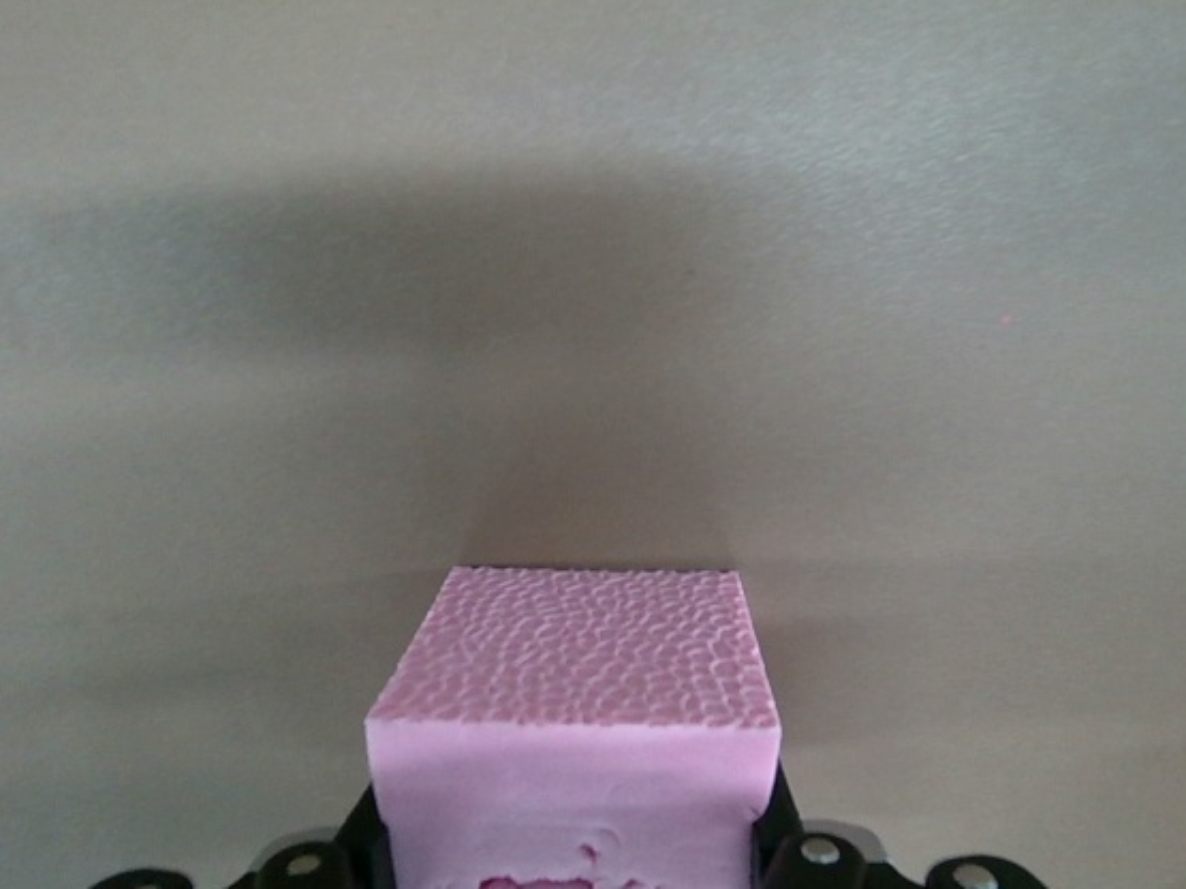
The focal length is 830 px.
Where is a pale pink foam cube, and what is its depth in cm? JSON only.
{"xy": [573, 727], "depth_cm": 11.6}
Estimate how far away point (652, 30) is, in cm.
14.4
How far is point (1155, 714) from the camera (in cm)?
18.2
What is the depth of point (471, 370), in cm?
16.1
